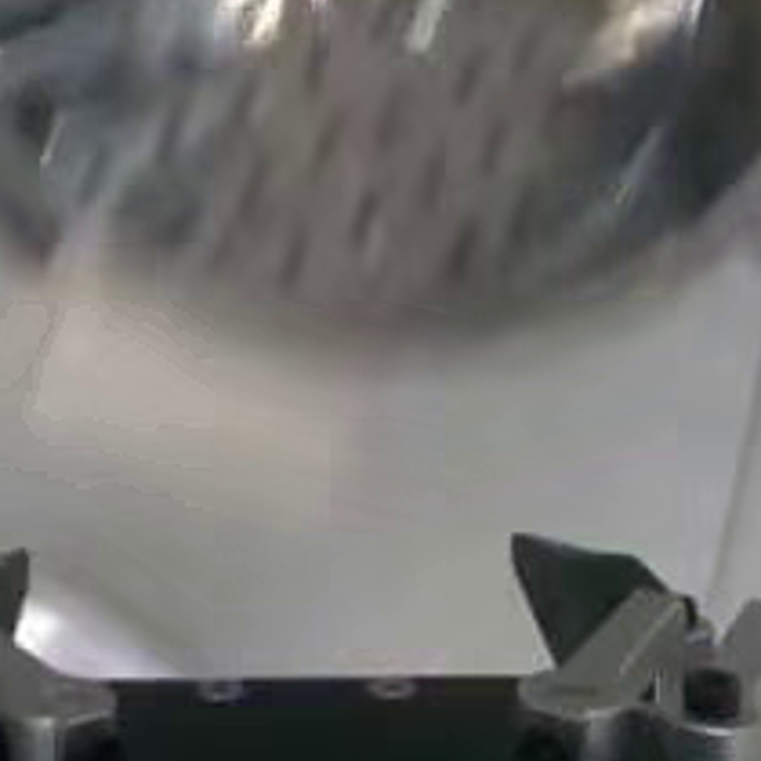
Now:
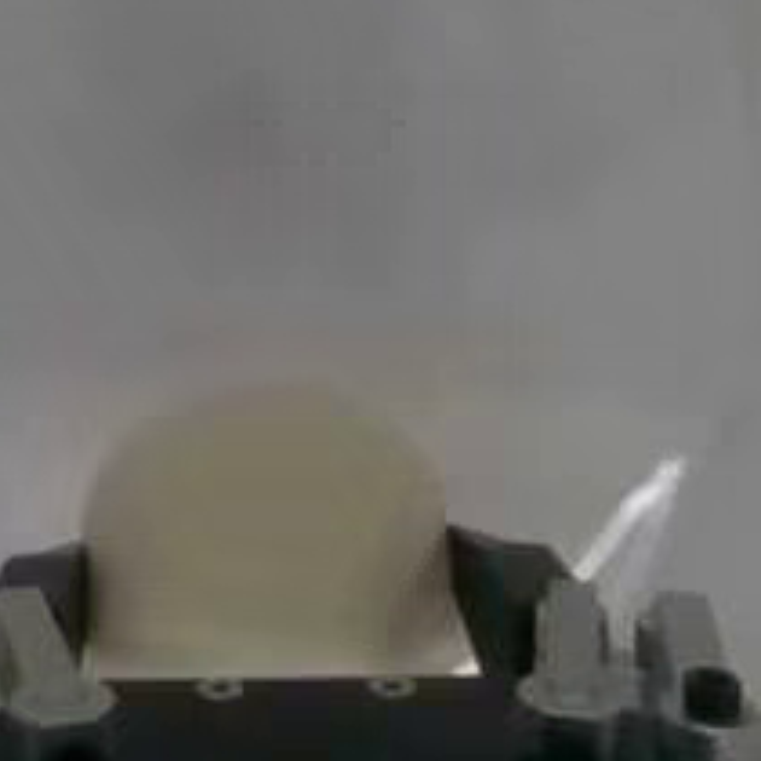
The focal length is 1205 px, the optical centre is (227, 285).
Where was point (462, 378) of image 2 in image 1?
out of view
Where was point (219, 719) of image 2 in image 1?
on the gripper
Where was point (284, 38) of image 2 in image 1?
out of view
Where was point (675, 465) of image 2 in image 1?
out of view
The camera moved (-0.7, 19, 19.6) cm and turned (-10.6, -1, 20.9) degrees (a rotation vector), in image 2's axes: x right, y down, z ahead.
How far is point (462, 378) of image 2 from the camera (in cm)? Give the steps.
In image 1: out of view, so can't triangulate
Depth ≈ 29.8 cm
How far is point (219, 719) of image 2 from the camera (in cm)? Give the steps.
In image 1: it moves with the camera, so can't triangulate
Depth ≈ 15.7 cm
